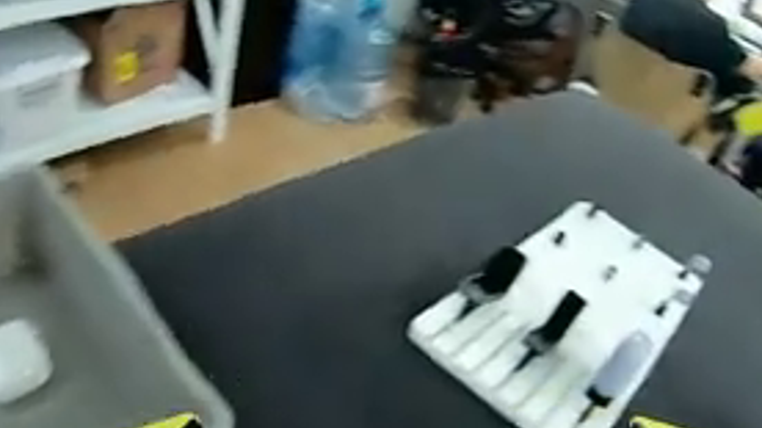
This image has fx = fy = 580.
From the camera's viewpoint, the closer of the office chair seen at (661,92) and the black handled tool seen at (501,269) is the black handled tool.
